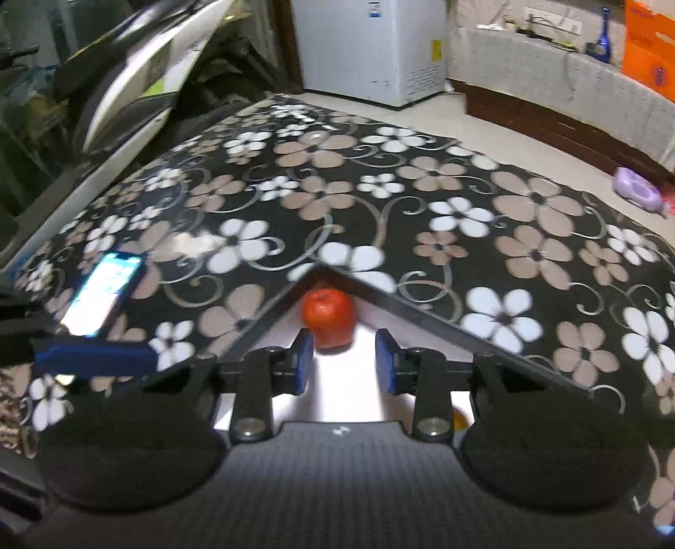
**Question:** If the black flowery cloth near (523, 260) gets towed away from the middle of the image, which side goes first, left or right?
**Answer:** Right

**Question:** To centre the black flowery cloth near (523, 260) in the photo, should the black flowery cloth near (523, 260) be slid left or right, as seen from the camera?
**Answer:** Left

